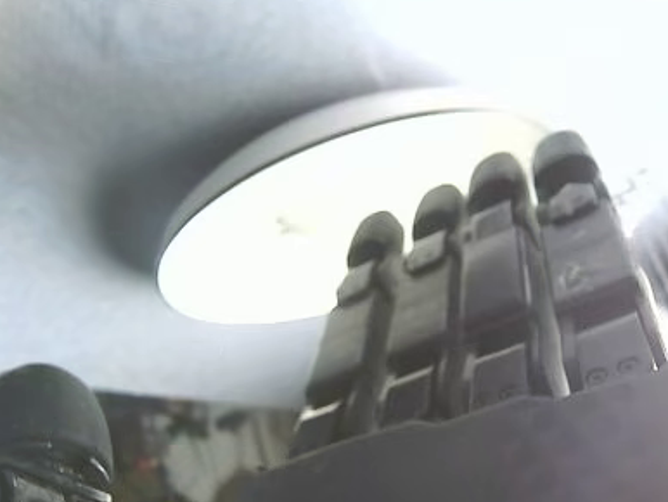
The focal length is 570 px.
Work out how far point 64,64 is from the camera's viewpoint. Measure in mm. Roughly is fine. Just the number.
172

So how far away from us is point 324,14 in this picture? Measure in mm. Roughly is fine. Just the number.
184

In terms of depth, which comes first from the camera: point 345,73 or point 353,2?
point 353,2

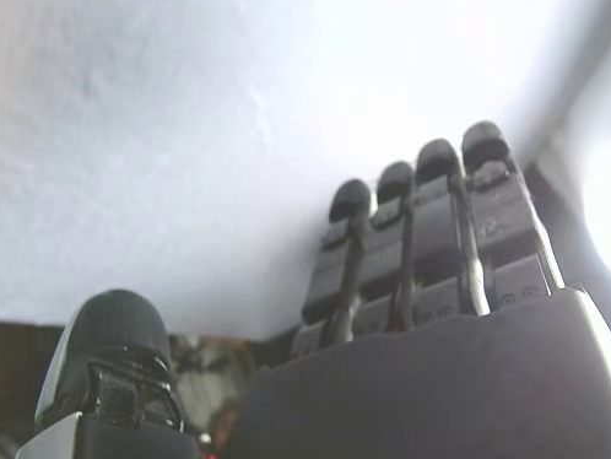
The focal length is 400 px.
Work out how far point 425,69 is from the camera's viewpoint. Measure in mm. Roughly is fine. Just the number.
302

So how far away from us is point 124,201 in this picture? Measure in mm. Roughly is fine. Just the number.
294

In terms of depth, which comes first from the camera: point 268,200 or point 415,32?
point 415,32

